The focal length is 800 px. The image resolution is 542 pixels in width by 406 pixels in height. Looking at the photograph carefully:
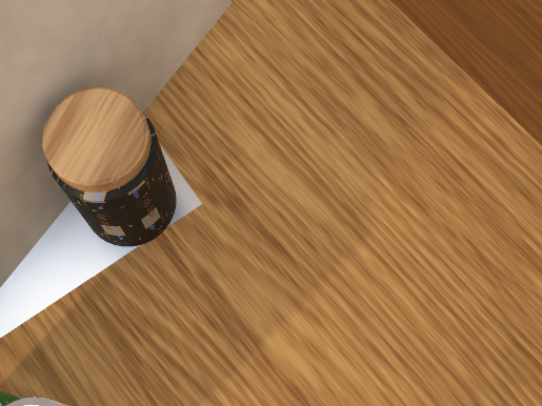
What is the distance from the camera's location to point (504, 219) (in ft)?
1.811

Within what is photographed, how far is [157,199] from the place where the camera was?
0.491 m

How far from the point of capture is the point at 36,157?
0.474 meters

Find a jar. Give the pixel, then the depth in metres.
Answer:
(111, 165), 0.431 metres

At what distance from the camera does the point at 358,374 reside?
519mm

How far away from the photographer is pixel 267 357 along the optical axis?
1.714 feet

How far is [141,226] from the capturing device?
0.506 meters

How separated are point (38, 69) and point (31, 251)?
0.546ft

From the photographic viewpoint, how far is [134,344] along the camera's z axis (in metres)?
0.525

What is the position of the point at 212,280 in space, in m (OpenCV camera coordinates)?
(-0.040, 0.052, 0.538)

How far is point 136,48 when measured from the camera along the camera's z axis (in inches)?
20.01

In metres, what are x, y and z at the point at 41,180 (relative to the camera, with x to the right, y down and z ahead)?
(-0.144, -0.014, 0.498)
